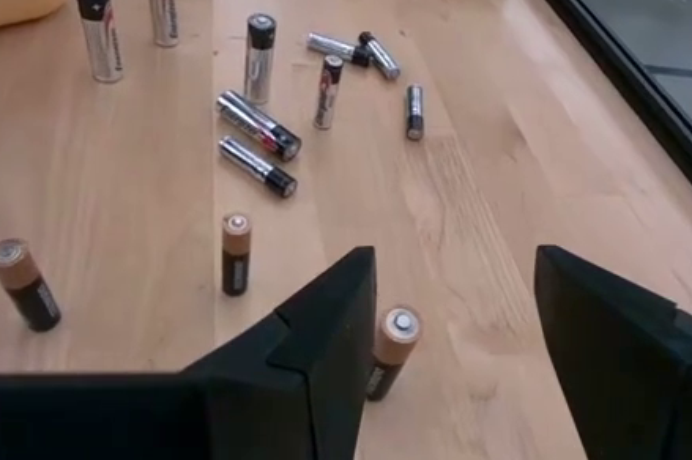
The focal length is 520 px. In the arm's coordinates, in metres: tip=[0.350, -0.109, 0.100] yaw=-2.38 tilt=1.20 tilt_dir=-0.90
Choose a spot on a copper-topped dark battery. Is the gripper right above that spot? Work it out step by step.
Copper-topped dark battery: at (393, 344)
Going straight down, the gripper lands at: (364, 449)
Error right in the picture ≈ 0.000 m
Error up in the picture ≈ 0.014 m
Picture right, in the arm's axes = (cos(yaw), sin(yaw)) = (cos(-2.38), sin(-2.38)) = (-0.724, -0.690)
Picture up, in the arm's axes = (-sin(yaw), cos(yaw)) = (0.690, -0.724)
Move = error right × picture right + error up × picture up = 0.000 × (-0.724, -0.690) + 0.014 × (0.690, -0.724) = (0.010, -0.010) m
New position = tip + move = (0.350, -0.109) + (0.010, -0.010) = (0.360, -0.119) m
Distance to move = √(0.010² + (-0.010)²) = 0.014 m
Lined up (within 0.02 m)? 0.014 < 0.02, so yes
